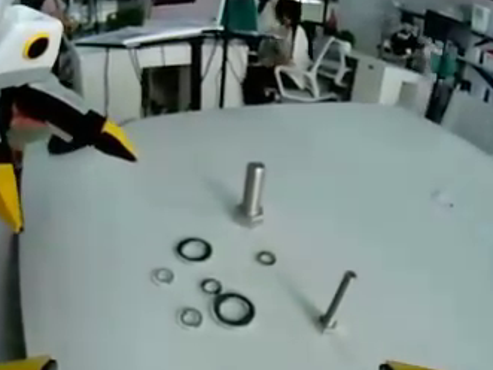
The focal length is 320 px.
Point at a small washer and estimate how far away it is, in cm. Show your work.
Pixel: (243, 320)
Edges: (213, 310), (255, 310)
Size in the image = 255 - 213 = 42 px
Real size ≈ 3.4 cm
Distance from the camera = focal length · real size / size in the image = 320 · 3.4 / 42 = 25.9 cm
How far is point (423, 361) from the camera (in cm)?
19.9
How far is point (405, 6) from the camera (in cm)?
249.3
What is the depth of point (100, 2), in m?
3.36
